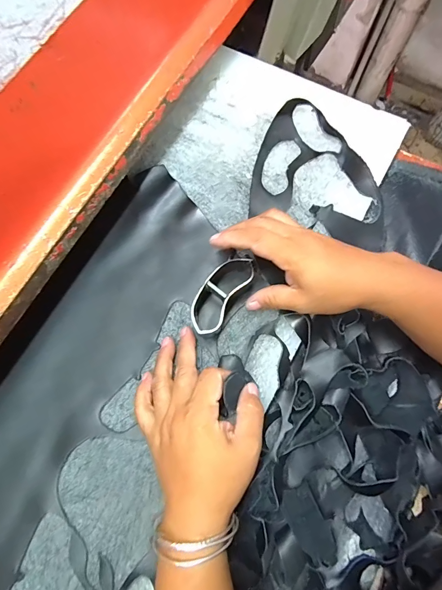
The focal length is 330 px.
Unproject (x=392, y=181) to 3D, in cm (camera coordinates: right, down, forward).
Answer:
(21.9, -14.5, 42.4)

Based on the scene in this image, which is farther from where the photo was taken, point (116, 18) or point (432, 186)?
point (432, 186)

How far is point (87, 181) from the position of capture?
30.8 centimetres

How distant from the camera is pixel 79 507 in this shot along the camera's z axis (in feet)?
0.965

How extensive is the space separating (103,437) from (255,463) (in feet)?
0.476

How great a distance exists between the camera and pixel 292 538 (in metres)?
0.302

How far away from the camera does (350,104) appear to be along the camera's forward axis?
414 millimetres

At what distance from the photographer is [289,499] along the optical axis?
0.315 meters

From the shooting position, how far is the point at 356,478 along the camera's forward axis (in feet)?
1.038

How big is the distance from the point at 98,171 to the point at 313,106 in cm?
27.3

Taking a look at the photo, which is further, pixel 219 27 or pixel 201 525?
pixel 219 27

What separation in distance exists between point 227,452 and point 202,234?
0.727ft

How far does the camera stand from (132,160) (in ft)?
1.096

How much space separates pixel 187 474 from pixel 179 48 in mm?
400

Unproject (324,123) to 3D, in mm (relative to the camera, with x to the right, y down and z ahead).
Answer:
(127, -209, 405)

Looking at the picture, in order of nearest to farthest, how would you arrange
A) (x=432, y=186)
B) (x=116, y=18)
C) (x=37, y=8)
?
(x=37, y=8)
(x=116, y=18)
(x=432, y=186)

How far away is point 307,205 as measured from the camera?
0.379 m

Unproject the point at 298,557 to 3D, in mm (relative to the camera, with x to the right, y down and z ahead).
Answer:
(69, 234, 296)

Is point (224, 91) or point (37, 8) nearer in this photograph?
point (37, 8)

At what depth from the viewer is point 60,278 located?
350 mm

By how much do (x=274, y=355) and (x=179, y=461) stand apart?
13.3cm

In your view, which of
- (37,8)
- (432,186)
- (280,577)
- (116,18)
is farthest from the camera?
(432,186)

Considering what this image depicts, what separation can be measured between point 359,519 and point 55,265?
362mm
